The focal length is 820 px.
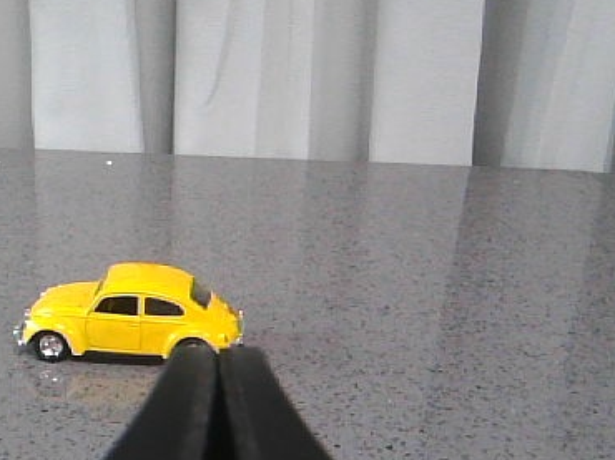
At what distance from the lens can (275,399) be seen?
97mm

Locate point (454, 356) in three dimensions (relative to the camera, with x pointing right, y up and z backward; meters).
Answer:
(0.074, -0.064, -0.430)

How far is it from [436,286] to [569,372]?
0.344 feet

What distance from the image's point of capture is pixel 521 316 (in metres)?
0.482

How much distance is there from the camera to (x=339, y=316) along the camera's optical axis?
46.1 cm

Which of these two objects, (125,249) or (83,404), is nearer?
(83,404)

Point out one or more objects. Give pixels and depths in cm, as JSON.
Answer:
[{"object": "yellow beetle", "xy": [128, 313], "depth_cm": 38.4}]

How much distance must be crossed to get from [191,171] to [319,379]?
343 millimetres

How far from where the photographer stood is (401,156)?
0.760 meters

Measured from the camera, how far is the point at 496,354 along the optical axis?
0.436 metres

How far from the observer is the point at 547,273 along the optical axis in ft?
1.795

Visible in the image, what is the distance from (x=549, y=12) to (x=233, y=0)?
269 millimetres

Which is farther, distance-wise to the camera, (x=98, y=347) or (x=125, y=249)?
(x=125, y=249)

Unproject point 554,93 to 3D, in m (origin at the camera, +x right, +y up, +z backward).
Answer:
(0.213, 0.119, -0.744)

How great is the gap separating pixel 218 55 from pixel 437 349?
14.89 inches

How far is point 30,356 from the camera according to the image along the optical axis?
390 millimetres

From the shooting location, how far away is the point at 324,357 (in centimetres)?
41.5

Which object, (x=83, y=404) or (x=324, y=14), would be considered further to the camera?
(x=324, y=14)
